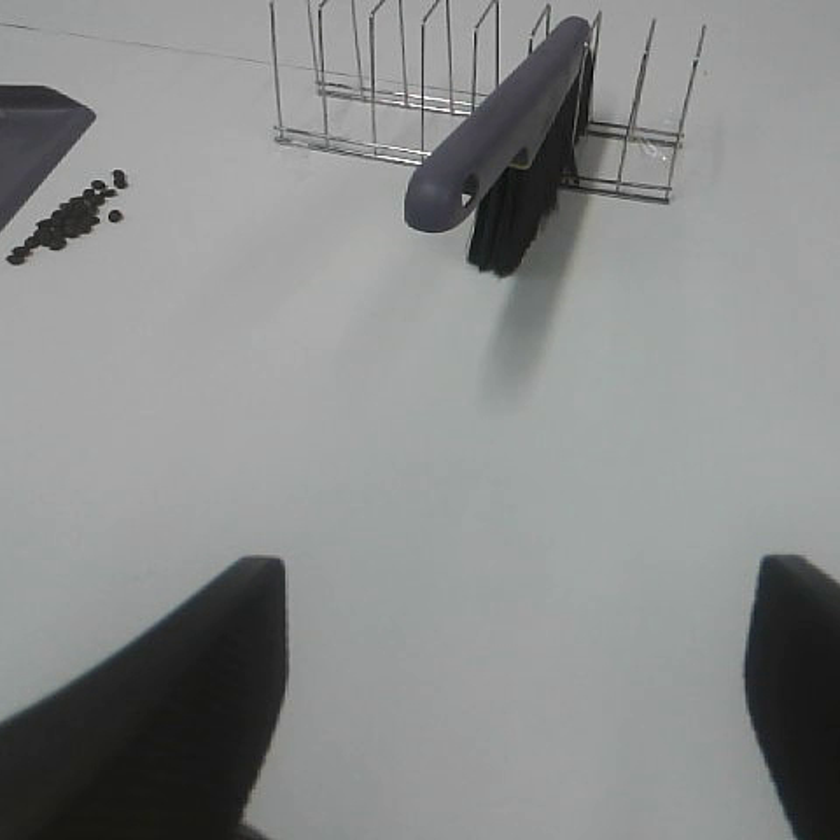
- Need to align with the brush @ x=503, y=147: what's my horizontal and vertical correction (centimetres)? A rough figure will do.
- left: 0 cm, up: 3 cm
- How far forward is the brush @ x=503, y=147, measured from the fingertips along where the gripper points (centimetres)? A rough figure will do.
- 36 cm
